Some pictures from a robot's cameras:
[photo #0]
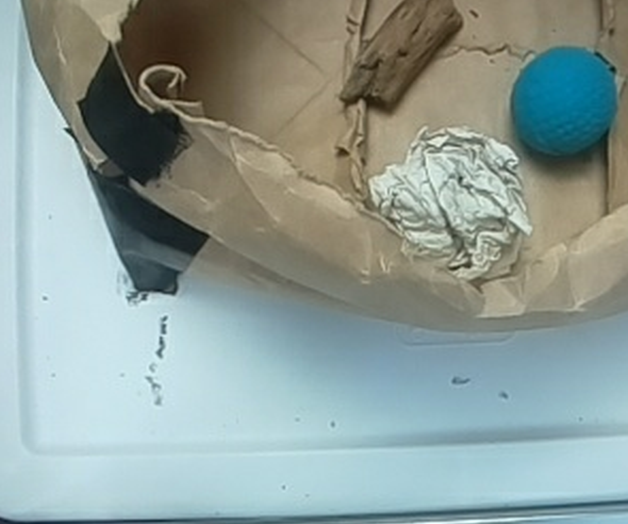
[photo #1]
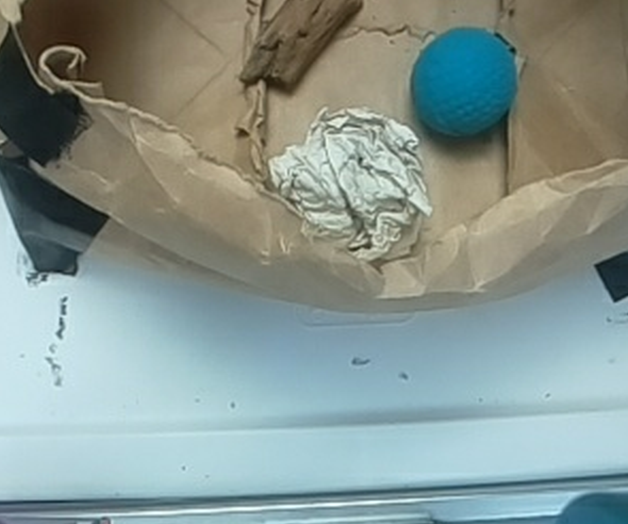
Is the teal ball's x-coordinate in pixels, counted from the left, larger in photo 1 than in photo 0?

no

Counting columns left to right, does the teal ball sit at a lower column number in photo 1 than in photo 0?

yes

